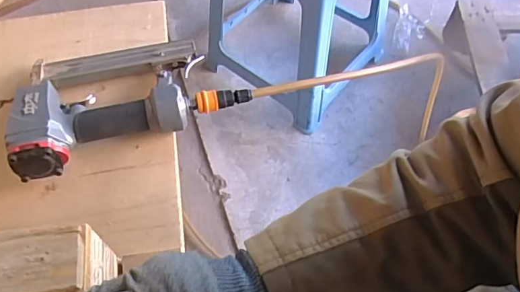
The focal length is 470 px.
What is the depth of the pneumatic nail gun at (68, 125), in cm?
56.5
